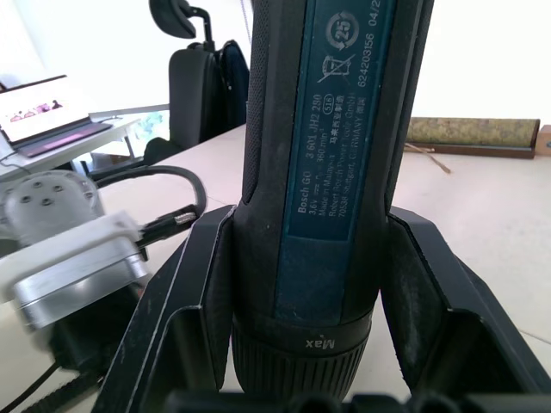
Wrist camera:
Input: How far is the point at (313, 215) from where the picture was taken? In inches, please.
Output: About 2.7 in from the camera.
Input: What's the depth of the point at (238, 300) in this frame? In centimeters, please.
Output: Close to 8.2 cm.
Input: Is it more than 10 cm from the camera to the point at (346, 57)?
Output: no
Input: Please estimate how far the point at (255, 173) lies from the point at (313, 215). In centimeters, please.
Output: roughly 1.5 cm
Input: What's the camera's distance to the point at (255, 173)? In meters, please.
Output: 0.071 m, roughly.
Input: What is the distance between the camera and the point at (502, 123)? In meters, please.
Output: It's about 0.528 m away.
